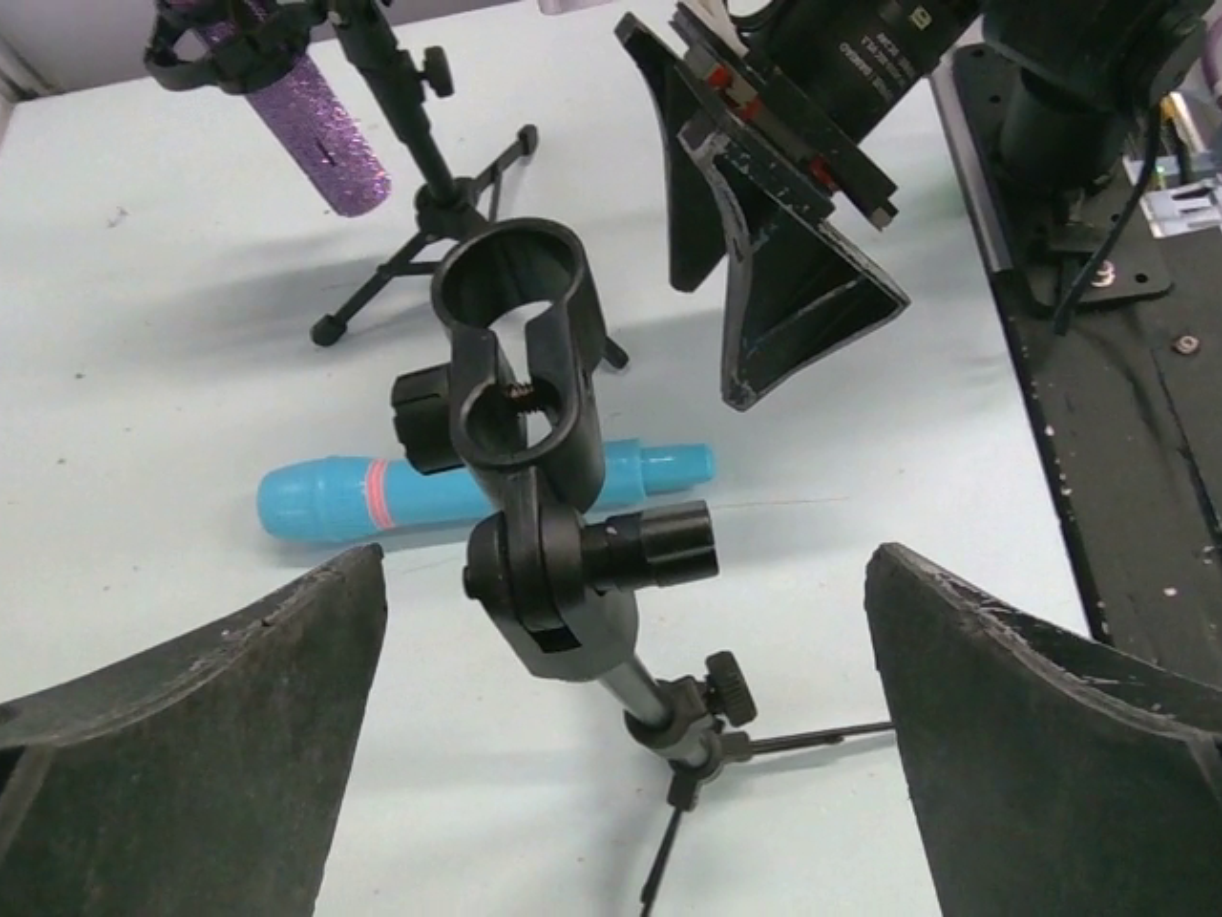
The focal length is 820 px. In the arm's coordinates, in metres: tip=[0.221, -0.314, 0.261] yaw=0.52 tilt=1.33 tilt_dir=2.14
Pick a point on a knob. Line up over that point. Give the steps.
Knob: pixel (422, 386)
Where the gripper would land: (625, 564)
Error right in the picture ≈ -0.027 m
Error up in the picture ≈ 0.022 m
Picture right, in the arm's axes = (cos(yaw), sin(yaw)) = (cos(0.52), sin(0.52)) = (0.868, 0.497)
Picture up, in the arm's axes = (-sin(yaw), cos(yaw)) = (-0.497, 0.868)
Move = error right × picture right + error up × picture up = -0.027 × (0.868, 0.497) + 0.022 × (-0.497, 0.868) = (-0.034, 0.006) m
Goal = tip + move = (0.221, -0.314) + (-0.034, 0.006) = (0.187, -0.308) m
Distance to move = √((-0.034)² + 0.006²) = 0.035 m
Lined up to begin with (within 0.02 m)? 0.035 ≥ 0.02, so no
